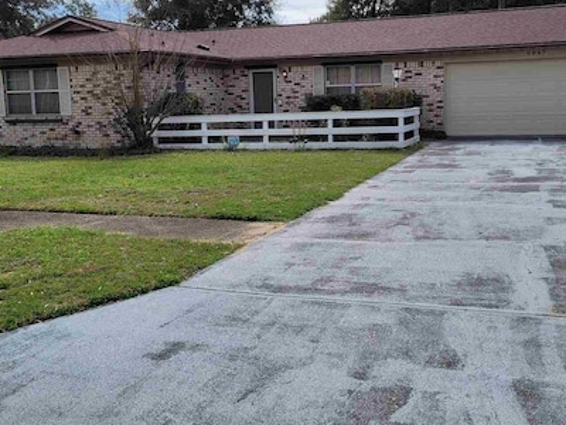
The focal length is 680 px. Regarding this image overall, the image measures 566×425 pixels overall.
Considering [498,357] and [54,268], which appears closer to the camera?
[498,357]

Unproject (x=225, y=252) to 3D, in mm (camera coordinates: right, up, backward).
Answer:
(-567, -398, -6751)

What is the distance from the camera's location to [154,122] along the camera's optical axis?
58.0 feet

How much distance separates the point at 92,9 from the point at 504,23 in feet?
127

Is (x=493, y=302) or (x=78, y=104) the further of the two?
(x=78, y=104)

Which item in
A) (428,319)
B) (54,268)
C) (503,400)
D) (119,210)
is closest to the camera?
(503,400)

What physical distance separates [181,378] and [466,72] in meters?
17.5

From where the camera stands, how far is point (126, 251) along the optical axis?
6.83m

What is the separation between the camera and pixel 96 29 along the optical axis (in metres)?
19.5

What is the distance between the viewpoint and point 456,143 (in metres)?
17.7

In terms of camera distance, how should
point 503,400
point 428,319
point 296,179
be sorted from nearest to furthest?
1. point 503,400
2. point 428,319
3. point 296,179

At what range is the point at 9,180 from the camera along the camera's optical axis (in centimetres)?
1241

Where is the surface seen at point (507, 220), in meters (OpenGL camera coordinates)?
(2.61, -0.09, -7.84)

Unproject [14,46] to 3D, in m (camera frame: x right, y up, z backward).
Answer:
(-7.75, 4.81, -19.64)

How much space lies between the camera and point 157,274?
19.7ft

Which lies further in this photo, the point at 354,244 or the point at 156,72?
the point at 156,72

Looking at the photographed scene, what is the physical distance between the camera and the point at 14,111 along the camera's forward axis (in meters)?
19.4

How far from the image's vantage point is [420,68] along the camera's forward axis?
787 inches

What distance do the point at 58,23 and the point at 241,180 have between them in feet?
38.0

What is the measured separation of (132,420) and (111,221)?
17.1 ft

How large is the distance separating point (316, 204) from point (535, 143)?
961 centimetres

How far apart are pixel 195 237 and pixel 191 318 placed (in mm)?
2555

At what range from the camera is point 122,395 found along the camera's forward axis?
3831mm
